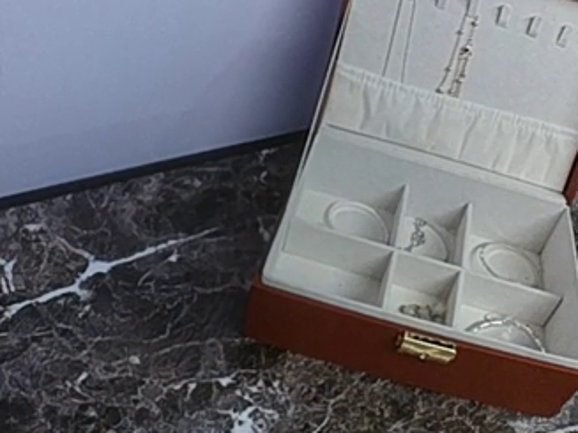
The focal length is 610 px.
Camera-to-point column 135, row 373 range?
Roughly 14.8 in.
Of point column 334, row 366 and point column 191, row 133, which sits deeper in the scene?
Point column 191, row 133.
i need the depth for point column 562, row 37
Roughly 17.1 in.
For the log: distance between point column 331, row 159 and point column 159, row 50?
Roughly 6.6 in.
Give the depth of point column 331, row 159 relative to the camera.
Roughly 19.9 in.
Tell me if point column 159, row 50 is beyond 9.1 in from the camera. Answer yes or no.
Yes.
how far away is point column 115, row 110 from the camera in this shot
Roughly 19.3 in.
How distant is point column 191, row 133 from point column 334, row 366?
Roughly 10.2 in.
